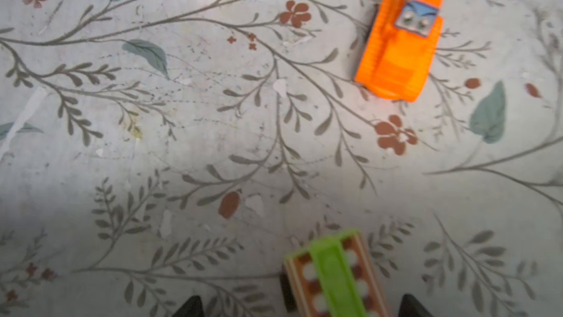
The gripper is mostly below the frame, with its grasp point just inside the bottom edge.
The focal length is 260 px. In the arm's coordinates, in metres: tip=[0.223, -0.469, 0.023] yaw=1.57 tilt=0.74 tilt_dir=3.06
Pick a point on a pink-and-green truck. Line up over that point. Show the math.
Pink-and-green truck: pixel (339, 307)
Where the gripper would land: (298, 312)
Offset right in the image ≈ 0.010 m
Offset up in the image ≈ 0.007 m
Image right, in the arm's axes = (cos(yaw), sin(yaw)) = (cos(1.57), sin(1.57)) = (0.001, 1.000)
Image up, in the arm's axes = (-sin(yaw), cos(yaw)) = (-1.000, 0.001)
Move = offset right × image right + offset up × image up = 0.010 × (0.001, 1.000) + 0.007 × (-1.000, 0.001) = (-0.007, 0.010) m
Target = tip + move = (0.223, -0.469) + (-0.007, 0.010) = (0.216, -0.459) m
Distance to move = √((-0.007)² + 0.010²) = 0.012 m
Lined up already (within 0.02 m)? 0.012 < 0.02, so yes
